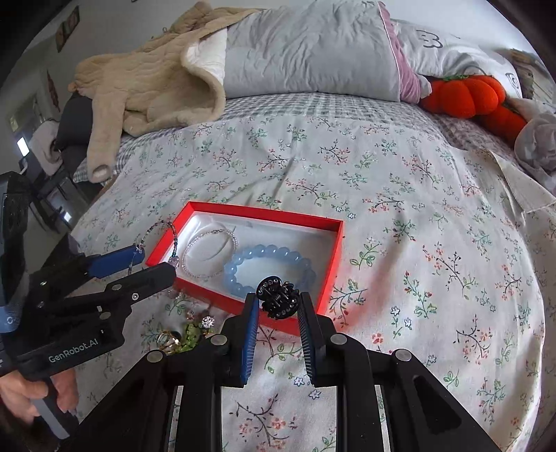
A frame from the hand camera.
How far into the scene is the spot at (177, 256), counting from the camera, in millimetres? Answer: 215 mm.
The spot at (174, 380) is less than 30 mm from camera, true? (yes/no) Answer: No.
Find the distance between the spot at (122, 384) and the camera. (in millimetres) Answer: 46 mm.
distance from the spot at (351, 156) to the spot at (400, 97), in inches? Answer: 15.5 in.
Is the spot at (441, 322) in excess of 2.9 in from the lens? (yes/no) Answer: Yes.
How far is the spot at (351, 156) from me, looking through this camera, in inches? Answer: 13.3 in.
